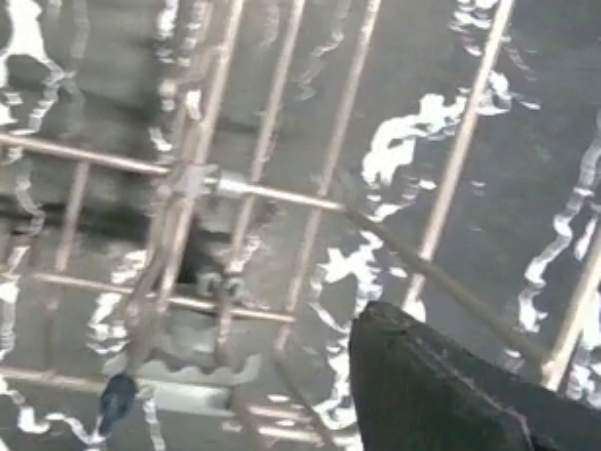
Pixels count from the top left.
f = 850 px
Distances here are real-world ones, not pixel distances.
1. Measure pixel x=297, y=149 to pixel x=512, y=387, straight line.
23.8 cm
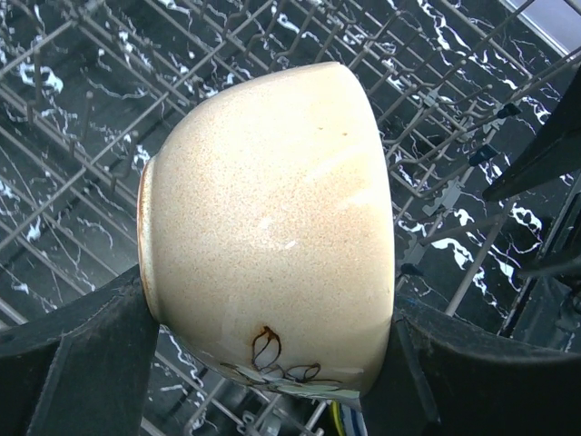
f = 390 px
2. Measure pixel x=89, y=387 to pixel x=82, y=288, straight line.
27.3 cm
